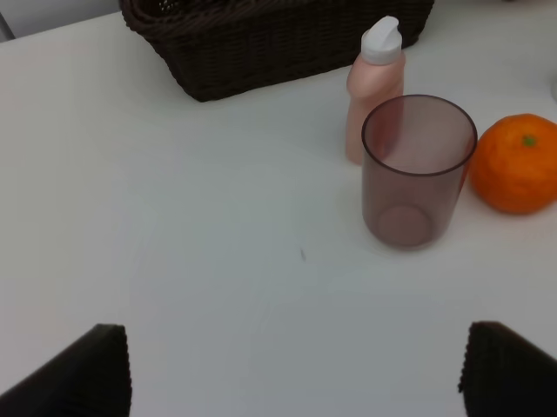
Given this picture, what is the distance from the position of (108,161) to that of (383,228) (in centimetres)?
24.8

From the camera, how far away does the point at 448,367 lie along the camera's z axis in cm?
34.7

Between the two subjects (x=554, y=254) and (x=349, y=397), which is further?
(x=554, y=254)

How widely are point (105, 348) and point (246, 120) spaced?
15.86 inches

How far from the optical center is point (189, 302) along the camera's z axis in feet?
1.27

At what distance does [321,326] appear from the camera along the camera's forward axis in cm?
36.9

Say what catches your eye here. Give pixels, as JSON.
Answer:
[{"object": "cup", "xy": [419, 174]}]

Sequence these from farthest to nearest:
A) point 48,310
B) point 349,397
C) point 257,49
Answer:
point 257,49 → point 48,310 → point 349,397

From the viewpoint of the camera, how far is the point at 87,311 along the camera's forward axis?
15.22 inches

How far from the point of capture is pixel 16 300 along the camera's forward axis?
0.40 m

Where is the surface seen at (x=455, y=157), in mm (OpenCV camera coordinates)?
(117, -32, 351)

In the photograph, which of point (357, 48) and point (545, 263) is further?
point (357, 48)

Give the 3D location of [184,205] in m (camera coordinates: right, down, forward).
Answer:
(-0.076, 0.000, 0.436)

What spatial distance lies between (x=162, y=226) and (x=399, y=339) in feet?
0.66

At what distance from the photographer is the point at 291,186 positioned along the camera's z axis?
0.44 meters

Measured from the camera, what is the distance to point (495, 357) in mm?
102

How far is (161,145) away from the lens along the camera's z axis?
1.561ft

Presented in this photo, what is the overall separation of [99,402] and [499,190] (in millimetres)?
358
